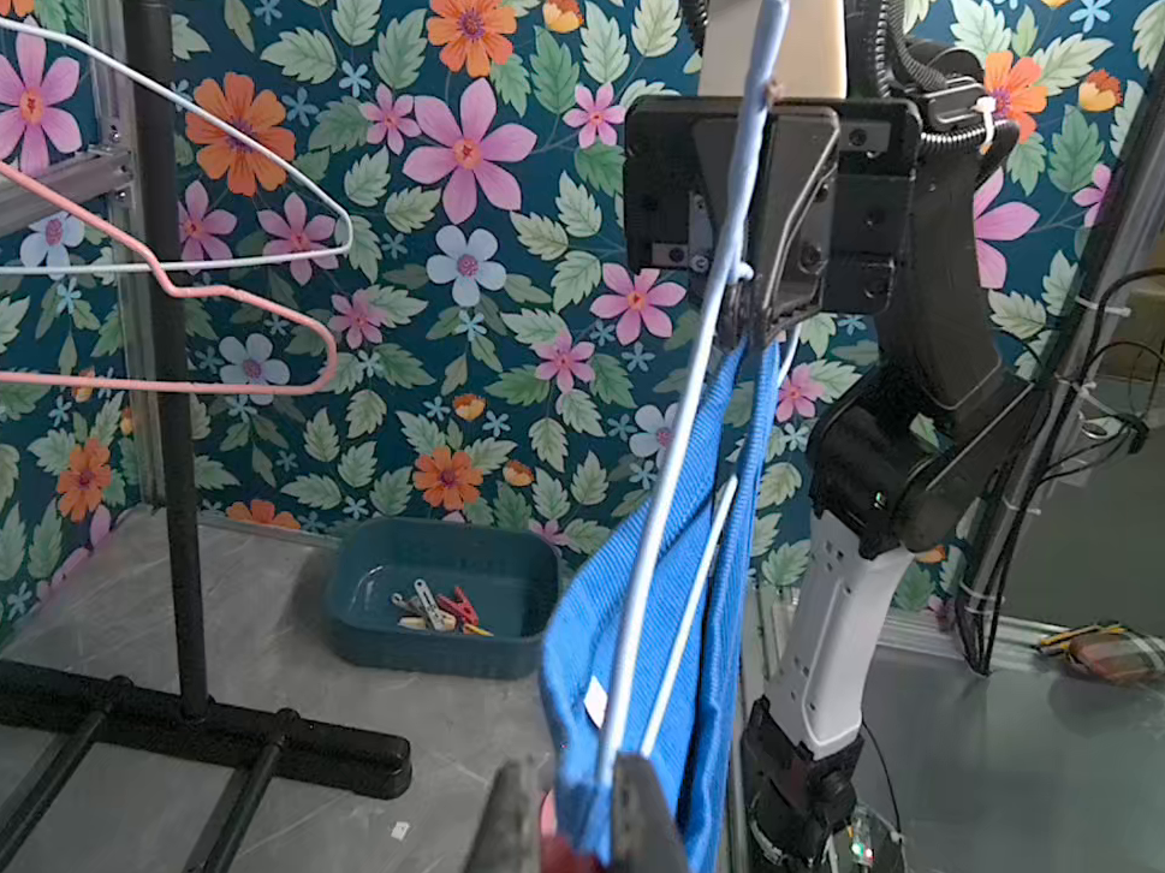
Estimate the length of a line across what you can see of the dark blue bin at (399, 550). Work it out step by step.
Real span ≈ 17.4 cm
Edge pixels: (434, 671), (450, 523)
Span in the image = √((450 - 434)² + (671 - 523)²) = 149 px
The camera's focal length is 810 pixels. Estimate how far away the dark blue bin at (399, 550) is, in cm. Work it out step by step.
Depth = focal length × real span / span in the image = 810 × 17.4 / 149 = 94.6 cm
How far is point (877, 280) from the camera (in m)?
0.31
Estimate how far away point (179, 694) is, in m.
0.78
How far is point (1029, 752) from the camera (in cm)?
87.3
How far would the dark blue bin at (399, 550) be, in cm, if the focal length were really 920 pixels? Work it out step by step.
Depth = focal length × real span / span in the image = 920 × 17.4 / 149 = 107.4 cm
